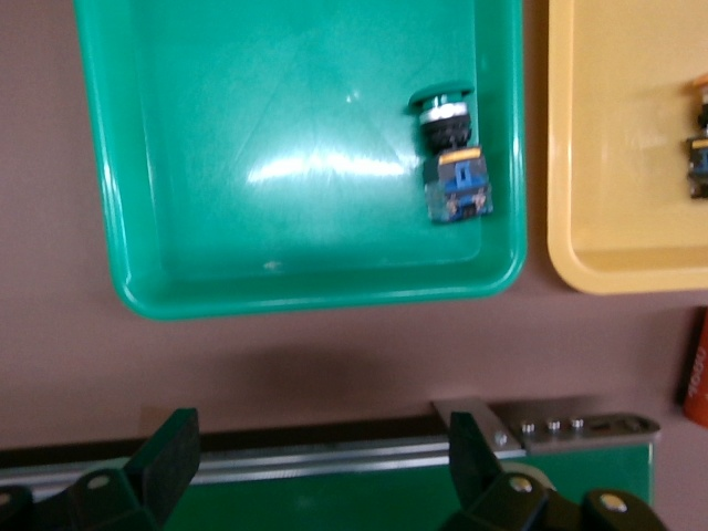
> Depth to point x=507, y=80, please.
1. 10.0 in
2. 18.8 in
1
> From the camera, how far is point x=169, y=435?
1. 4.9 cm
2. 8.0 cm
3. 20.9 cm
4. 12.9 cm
4
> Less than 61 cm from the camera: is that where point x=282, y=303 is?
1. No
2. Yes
2
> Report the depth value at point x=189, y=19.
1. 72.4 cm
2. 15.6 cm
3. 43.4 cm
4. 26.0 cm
4
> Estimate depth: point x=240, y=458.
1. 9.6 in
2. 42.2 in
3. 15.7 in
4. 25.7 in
1
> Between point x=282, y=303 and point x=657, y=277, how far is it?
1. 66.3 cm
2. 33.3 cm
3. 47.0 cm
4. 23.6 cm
4
